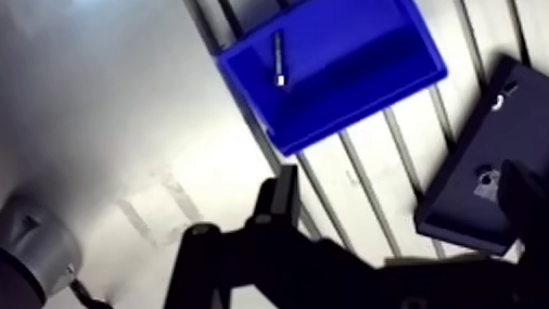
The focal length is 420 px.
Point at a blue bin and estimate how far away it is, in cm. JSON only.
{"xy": [361, 59], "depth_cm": 38.3}
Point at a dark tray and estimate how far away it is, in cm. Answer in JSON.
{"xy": [534, 132], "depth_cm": 40.6}
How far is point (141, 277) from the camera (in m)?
0.512
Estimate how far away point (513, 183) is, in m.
0.153
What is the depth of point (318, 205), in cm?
46.0
